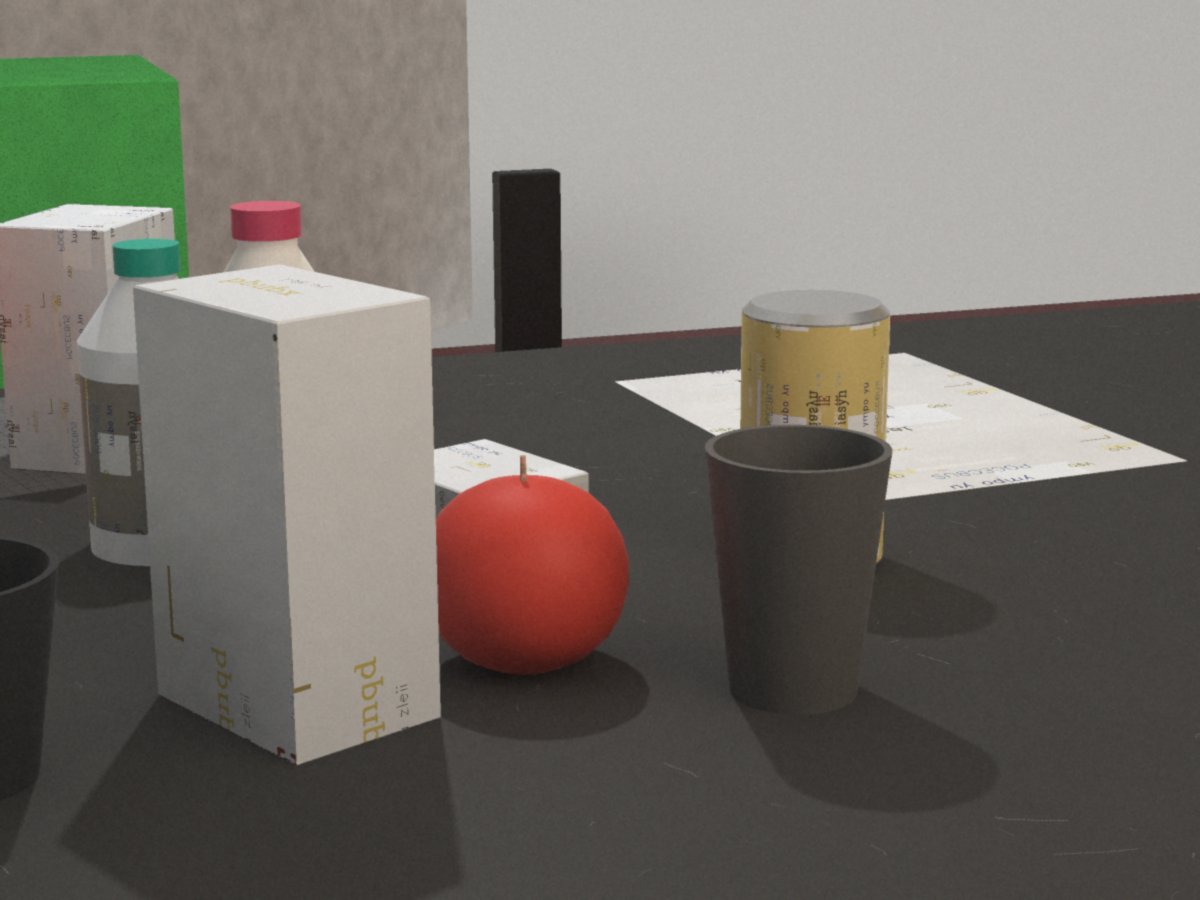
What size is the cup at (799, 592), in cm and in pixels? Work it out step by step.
Physical size ≈ 11.3 cm
Edge pixels: (799, 425), (799, 714)
Apparent size = 714 - 425 = 289 px
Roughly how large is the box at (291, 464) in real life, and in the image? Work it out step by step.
Physical size ≈ 18.7 cm
Edge pixels: (279, 265), (310, 760)
Apparent size = sqrt((310 - 279)^2 + (760 - 265)^2) = 496 px
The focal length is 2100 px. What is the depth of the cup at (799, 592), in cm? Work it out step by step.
Depth = focal length * physical size / apparent size = 2100 * 11.3 / 289 = 82.1 cm
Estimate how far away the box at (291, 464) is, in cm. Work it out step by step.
Depth = focal length * physical size / apparent size = 2100 * 18.7 / 496 = 79.2 cm
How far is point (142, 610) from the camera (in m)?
0.908
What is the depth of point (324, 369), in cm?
72.1
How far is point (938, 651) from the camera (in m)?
0.856
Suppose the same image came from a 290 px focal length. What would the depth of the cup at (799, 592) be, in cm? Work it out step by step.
Depth = focal length * physical size / apparent size = 290 * 11.3 / 289 = 11.3 cm
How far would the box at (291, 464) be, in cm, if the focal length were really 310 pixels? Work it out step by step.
Depth = focal length * physical size / apparent size = 310 * 18.7 / 496 = 11.7 cm
